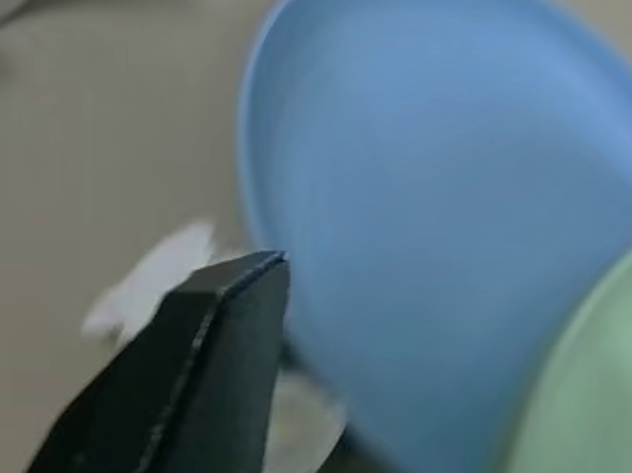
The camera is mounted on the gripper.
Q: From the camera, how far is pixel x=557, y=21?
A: around 26.6 cm
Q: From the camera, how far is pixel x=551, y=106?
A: around 26.1 cm
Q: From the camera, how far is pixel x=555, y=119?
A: around 26.0 cm
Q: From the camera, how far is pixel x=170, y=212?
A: around 17.2 cm
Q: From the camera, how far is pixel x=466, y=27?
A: around 25.2 cm
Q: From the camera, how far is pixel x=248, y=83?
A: around 17.8 cm
